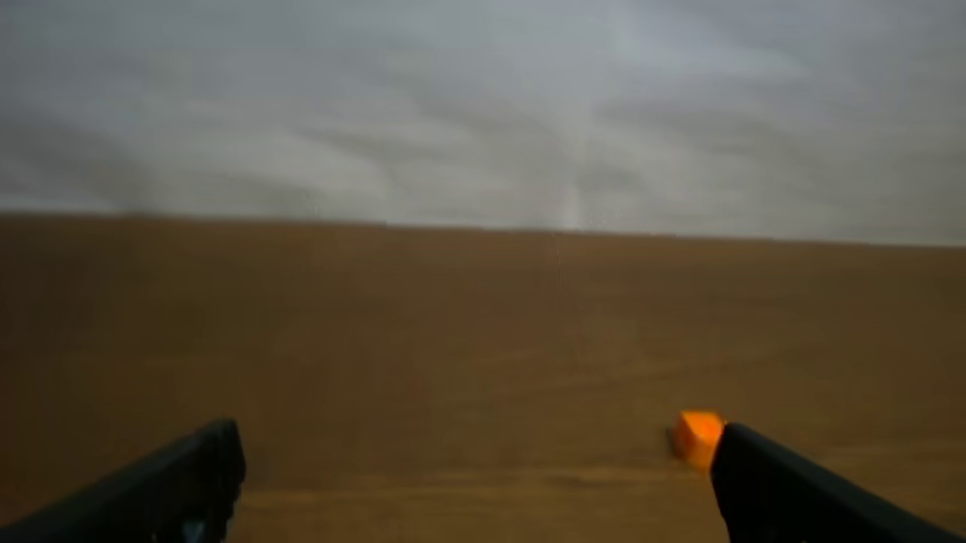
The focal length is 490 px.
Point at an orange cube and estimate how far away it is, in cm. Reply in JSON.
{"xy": [698, 435], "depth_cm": 33.6}
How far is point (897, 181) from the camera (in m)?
0.73
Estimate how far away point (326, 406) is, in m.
0.36
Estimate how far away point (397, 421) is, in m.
0.35
